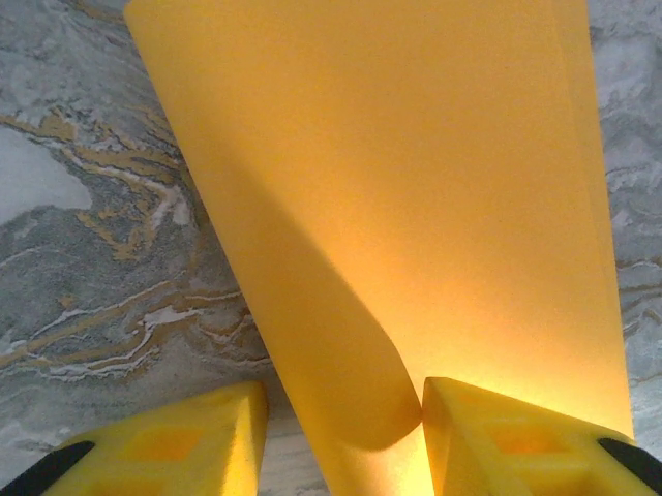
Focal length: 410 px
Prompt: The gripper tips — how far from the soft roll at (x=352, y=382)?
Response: I estimate 5 mm.

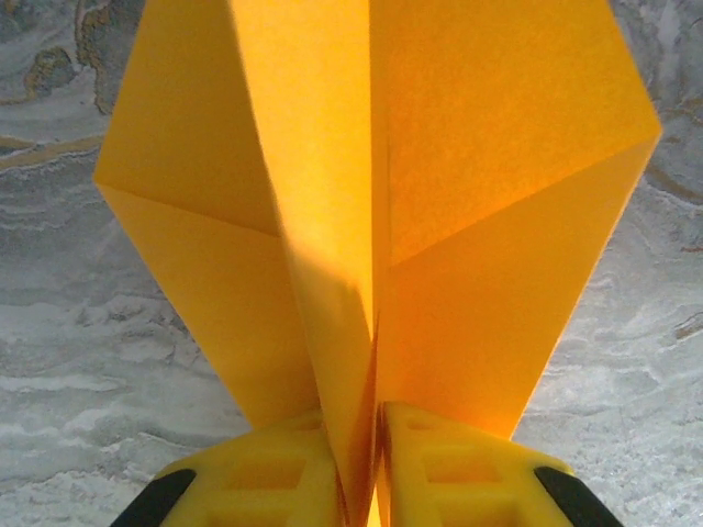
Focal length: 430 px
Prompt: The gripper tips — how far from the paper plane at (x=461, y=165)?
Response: I estimate 58 mm.

